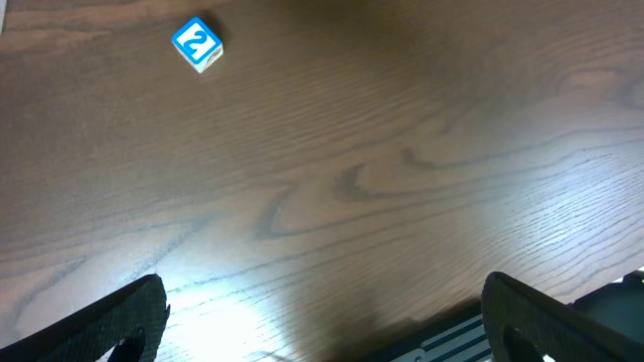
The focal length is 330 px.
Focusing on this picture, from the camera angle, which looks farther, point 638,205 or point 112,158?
point 638,205

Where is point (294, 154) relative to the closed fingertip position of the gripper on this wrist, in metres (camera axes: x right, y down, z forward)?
(-0.024, -0.060, 0.231)

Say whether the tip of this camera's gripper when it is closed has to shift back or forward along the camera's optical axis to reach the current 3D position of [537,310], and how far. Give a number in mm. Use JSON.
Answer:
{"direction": "back", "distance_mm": 26}

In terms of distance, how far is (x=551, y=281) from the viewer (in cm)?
41.6

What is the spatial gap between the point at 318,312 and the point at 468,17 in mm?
361

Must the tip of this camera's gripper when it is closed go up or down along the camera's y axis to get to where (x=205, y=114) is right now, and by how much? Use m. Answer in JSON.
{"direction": "up", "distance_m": 0.096}

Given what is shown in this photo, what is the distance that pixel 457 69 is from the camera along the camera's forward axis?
36.0cm

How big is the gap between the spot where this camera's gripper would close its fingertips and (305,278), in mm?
254

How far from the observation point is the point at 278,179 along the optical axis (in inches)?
12.78

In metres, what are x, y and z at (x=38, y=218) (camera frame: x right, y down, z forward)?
(-0.242, 0.034, 0.279)

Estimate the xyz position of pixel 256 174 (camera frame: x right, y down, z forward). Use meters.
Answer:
(-0.061, -0.005, 0.319)

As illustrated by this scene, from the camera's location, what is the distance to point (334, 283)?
0.35 meters

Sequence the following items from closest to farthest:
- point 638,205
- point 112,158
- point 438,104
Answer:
1. point 112,158
2. point 438,104
3. point 638,205

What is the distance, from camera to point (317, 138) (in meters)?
0.33

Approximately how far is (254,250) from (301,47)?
0.674 feet

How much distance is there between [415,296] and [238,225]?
0.21 m

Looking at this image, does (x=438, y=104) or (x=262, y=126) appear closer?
(x=262, y=126)

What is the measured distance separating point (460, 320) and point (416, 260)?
91 millimetres

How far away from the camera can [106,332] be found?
0.07 meters

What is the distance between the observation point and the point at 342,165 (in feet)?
1.11

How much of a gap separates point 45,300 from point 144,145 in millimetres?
161

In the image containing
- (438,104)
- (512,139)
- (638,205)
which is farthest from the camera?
(638,205)

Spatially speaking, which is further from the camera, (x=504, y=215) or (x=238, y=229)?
(x=504, y=215)

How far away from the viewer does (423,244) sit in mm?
368

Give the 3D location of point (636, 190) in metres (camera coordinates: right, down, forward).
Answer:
(0.428, 0.015, 0.437)

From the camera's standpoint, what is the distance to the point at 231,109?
0.31 metres

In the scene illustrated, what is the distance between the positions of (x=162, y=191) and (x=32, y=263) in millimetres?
123
